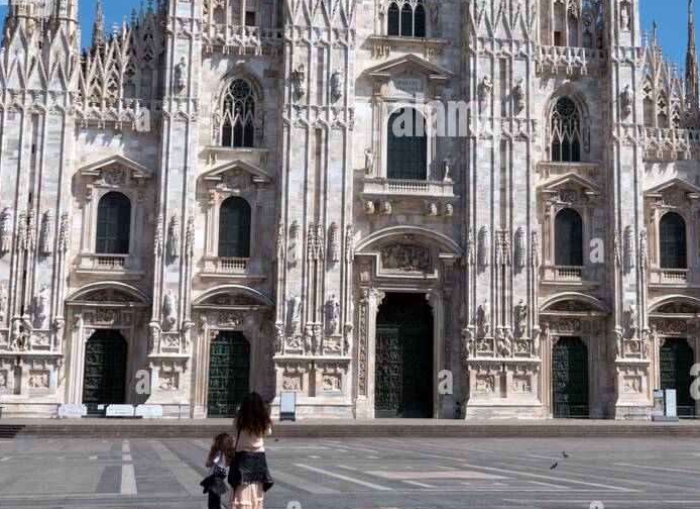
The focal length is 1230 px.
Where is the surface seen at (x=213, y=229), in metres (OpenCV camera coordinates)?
(-5.23, -0.97, 47.95)

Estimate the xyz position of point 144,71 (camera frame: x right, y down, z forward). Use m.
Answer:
(-8.04, -7.19, 48.71)

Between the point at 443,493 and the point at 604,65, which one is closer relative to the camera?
the point at 443,493

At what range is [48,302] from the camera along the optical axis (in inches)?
1811

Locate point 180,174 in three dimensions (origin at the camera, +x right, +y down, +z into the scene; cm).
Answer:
(-640, -305, 4708)

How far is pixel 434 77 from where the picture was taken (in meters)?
49.7

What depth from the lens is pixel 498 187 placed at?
160ft

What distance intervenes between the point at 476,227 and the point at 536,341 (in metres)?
5.10

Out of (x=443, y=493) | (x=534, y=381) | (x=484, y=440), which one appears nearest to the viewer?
(x=443, y=493)

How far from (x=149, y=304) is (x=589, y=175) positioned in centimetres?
1844

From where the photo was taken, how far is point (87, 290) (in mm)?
46575

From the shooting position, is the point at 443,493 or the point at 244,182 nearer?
the point at 443,493

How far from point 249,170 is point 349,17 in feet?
23.8

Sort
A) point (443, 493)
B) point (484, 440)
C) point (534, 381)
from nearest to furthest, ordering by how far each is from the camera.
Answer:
point (443, 493) < point (484, 440) < point (534, 381)

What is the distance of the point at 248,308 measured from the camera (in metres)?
47.6

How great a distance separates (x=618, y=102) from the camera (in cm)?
4991

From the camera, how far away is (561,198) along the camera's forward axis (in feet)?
165

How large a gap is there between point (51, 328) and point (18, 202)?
15.7 feet

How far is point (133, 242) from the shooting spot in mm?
47432

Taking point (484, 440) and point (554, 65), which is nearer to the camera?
point (484, 440)

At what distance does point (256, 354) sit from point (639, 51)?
66.1 ft

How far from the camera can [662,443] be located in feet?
126

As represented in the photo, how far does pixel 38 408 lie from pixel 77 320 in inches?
135
